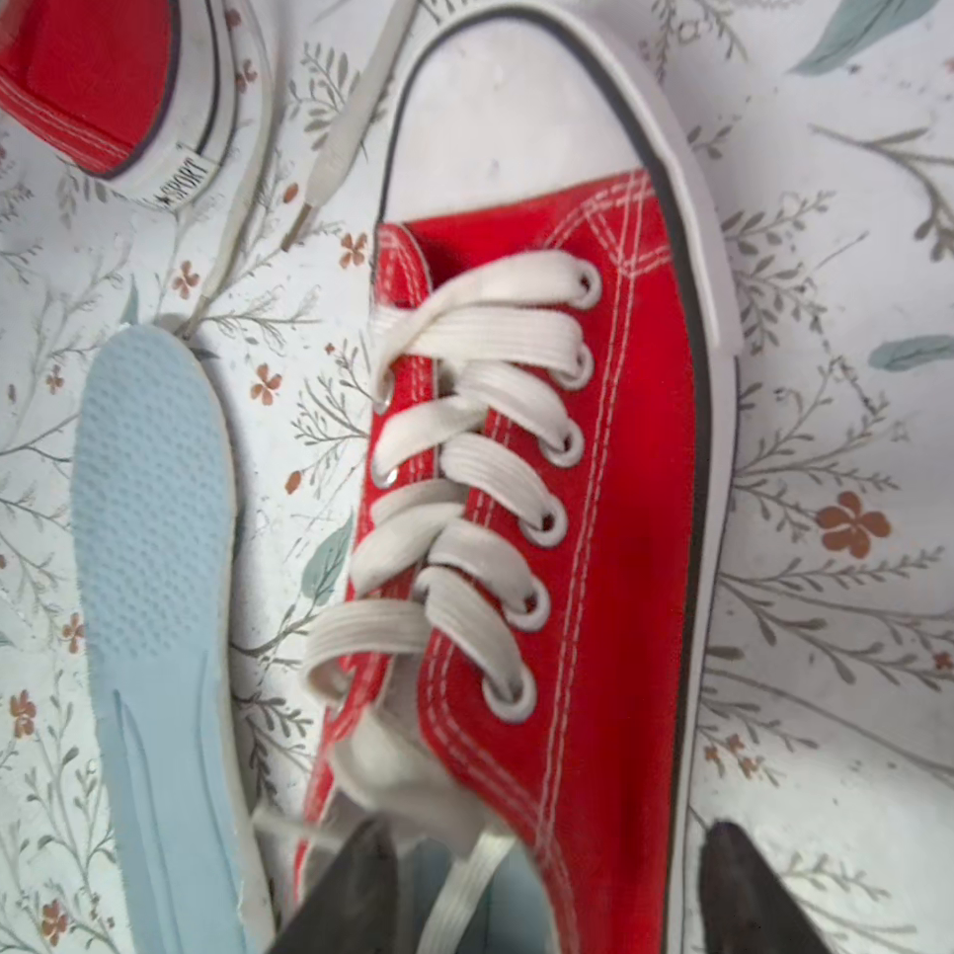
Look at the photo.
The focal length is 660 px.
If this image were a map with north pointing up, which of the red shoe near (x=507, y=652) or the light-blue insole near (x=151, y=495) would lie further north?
the light-blue insole
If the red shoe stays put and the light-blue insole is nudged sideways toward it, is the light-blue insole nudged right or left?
right
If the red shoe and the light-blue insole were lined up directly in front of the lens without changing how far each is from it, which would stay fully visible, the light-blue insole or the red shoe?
the red shoe
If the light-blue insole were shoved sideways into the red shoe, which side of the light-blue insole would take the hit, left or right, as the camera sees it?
right
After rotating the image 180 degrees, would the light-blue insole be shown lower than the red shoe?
yes
